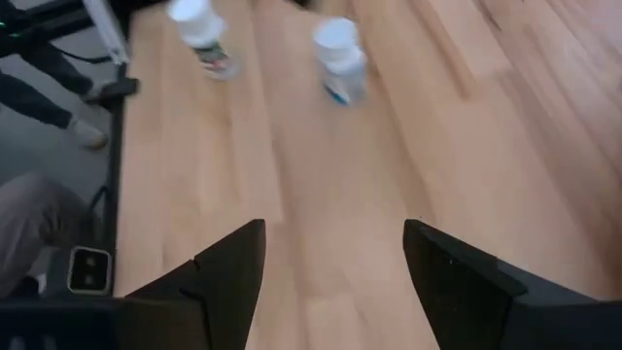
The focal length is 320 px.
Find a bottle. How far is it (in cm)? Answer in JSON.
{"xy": [342, 57], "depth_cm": 29.8}
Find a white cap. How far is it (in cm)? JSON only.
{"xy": [201, 25], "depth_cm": 34.2}
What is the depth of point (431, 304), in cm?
8.8
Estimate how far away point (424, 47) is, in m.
0.368
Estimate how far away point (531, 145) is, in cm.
29.7
